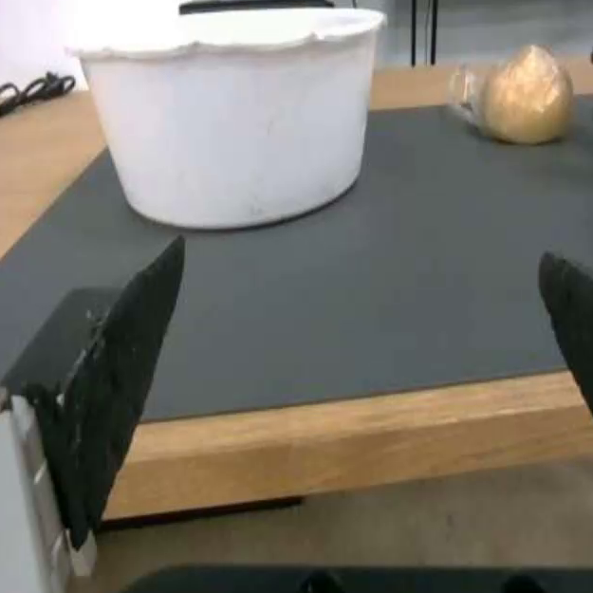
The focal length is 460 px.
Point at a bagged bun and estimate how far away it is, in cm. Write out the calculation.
Pixel: (528, 92)
Endpoints: (481, 94), (572, 94)
Apparent span = 572 - 481 = 91 px
True span: about 7.6 cm
Distance = focal length * true span / apparent span = 460 * 7.6 / 91 = 38.4 cm
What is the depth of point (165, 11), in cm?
72.6
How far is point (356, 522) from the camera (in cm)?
110.3
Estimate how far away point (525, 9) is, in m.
2.938
